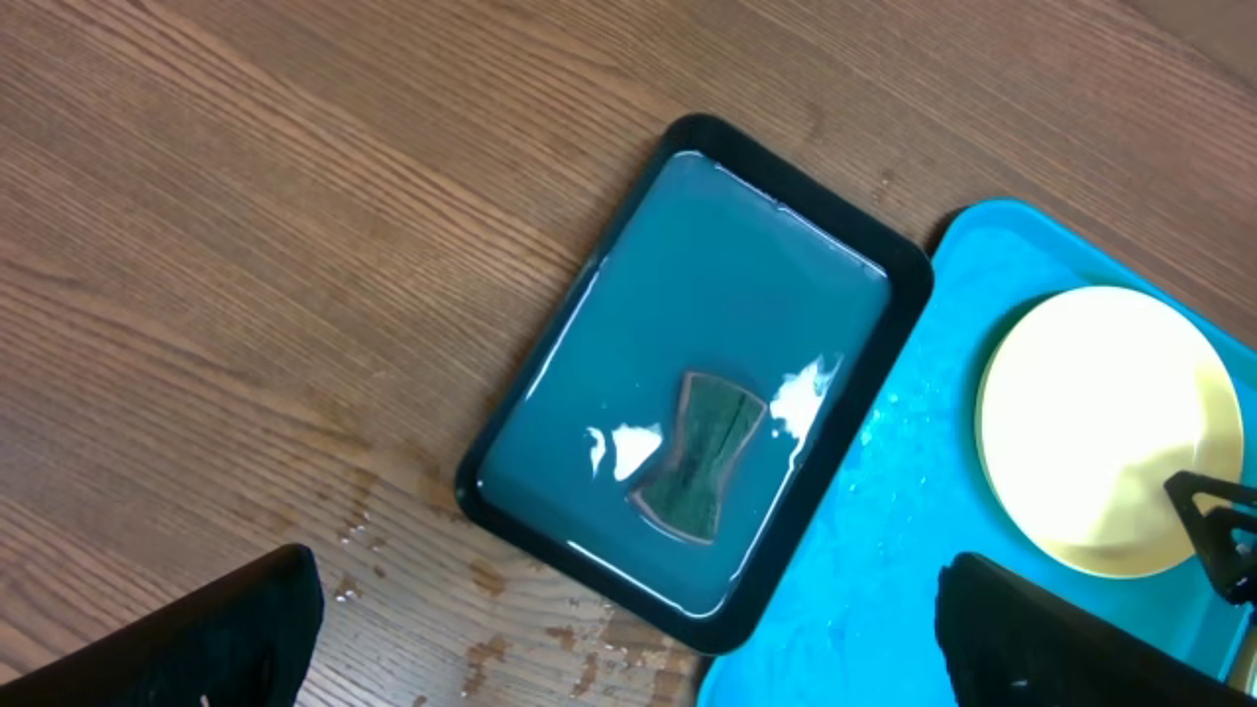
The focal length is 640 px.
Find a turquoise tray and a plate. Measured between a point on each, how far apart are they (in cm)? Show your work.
Turquoise tray: at (839, 649), depth: about 39.3 cm
Plate: at (1106, 393), depth: about 42.5 cm
Gap in the image plane: about 24.7 cm
Depth gap = 42.5 - 39.3 = 3.2 cm
Distance = sqrt(gap in the image plane^2 + depth gap^2) = sqrt(24.7^2 + 3.2^2) = 24.9 cm
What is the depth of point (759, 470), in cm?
39.6
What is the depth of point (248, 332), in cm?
37.1
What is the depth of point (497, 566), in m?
0.375
